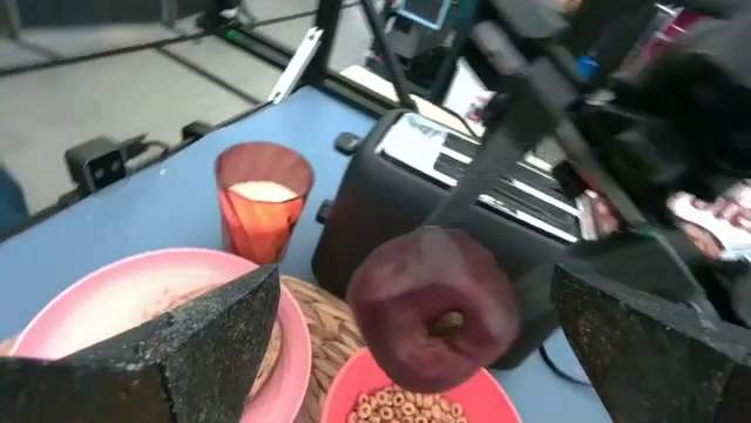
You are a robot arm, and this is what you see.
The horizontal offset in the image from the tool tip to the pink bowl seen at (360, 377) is 1.0 in left.
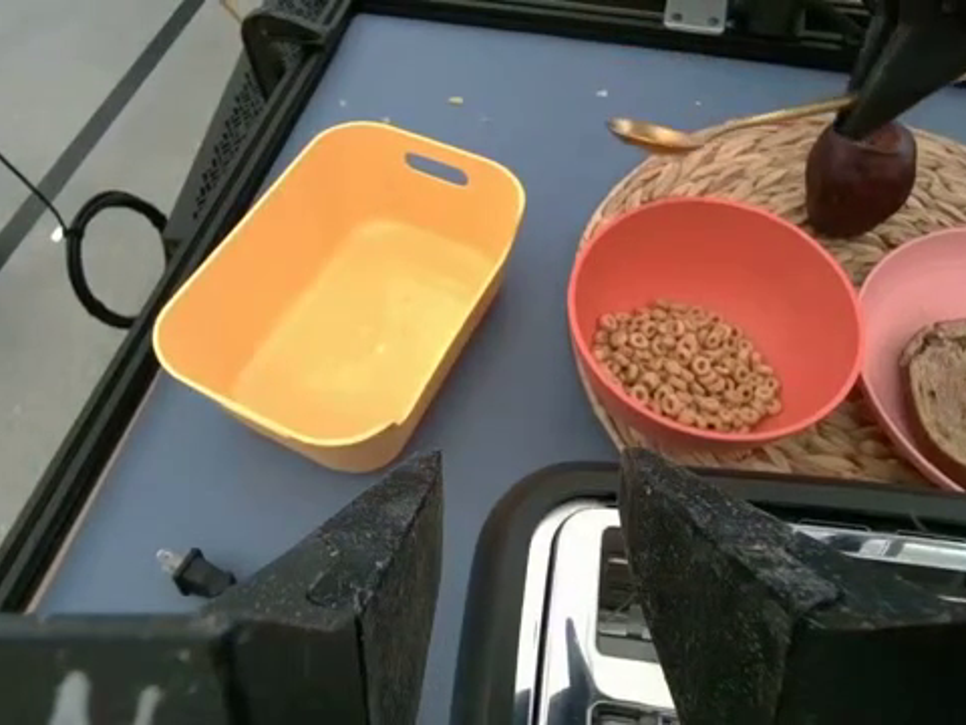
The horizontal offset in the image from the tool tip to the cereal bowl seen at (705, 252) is 4.7 in right.
